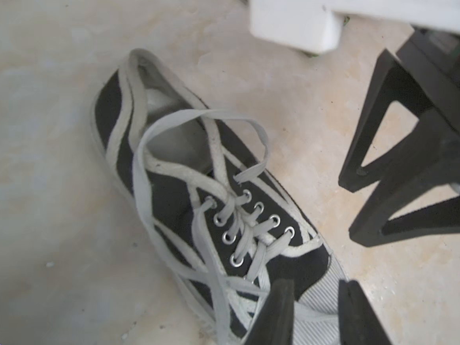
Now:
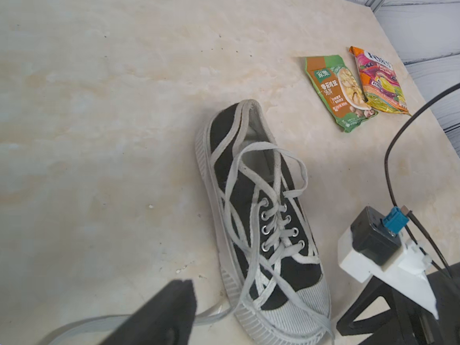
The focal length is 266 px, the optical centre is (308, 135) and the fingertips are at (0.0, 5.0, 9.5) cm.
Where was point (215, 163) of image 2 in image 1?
[116, 169]
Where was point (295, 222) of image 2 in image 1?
[272, 207]
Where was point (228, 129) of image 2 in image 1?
[117, 111]
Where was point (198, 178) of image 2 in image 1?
[115, 193]
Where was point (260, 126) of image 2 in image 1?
[171, 89]
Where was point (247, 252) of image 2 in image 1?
[206, 281]
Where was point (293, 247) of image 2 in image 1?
[279, 241]
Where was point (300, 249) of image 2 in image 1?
[290, 240]
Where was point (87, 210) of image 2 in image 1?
out of view
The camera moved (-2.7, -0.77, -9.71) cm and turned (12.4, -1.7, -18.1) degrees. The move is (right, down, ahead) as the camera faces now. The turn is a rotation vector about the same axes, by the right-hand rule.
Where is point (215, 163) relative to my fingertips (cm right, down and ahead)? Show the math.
Same point in image 1: (116, 169)
Lens distortion: small
Corrected for the turn = (116, 169) rotated by (-12.4, 1.7, 18.1) degrees = (113, 166)
Disparity in x = 113 - 215 = -102 px
Pixels from centre = 113 - 308 = -195 px
Depth = (focal length * move right - pixels from centre * move ahead) / disparity = (266 * (-2.7) - (-195) * (-9.71)) / (-102) = (-718.2 - 1893.45) / (-102) = -2611.65 / (-102) = 25.6 cm
Right of the camera ~ -9.1 cm
Down from the camera ~ 2.5 cm
From the fingertips = (right, down, depth) - fingertips = (-9.1, 2.5, 25.6) - (0.0, 5.0, 9.5) = (-9.1, -2.5, 16.1) cm
Would closing now pinch that exact spot? no
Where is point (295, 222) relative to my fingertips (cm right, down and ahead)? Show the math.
Same point in image 1: (272, 207)
Lens distortion: small
Corrected for the turn = (272, 207) rotated by (-12.4, 1.7, 18.1) degrees = (246, 257)
Disparity in x = 246 - 295 = -49 px
Pixels from centre = 246 - 308 = -62 px
Depth = (focal length * move right - pixels from centre * move ahead) / disparity = (266 * (-2.7) - (-62) * (-9.71)) / (-49) = (-718.2 - 602.02) / (-49) = -1320.22 / (-49) = 26.9 cm
Right of the camera ~ -1.3 cm
Down from the camera ~ 8.2 cm
From the fingertips = (right, down, depth) - fingertips = (-1.3, 8.2, 26.9) - (0.0, 5.0, 9.5) = (-1.3, 3.2, 17.4) cm
Would closing now pinch that exact spot? no
